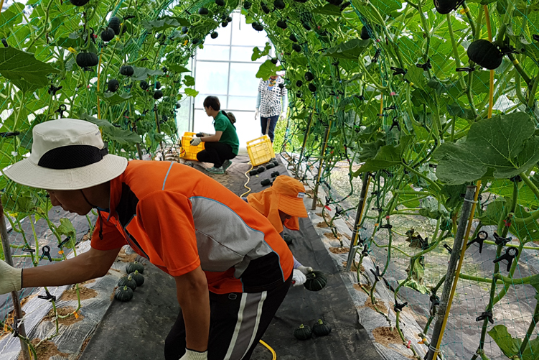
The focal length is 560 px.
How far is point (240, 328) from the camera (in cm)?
164.2
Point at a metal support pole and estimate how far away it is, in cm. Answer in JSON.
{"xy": [8, 259], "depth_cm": 184.5}
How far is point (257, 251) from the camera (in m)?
1.61
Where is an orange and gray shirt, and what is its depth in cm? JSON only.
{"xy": [191, 228], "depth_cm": 142.4}
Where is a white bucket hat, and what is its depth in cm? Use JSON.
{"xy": [66, 157], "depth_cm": 145.1}
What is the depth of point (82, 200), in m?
1.50
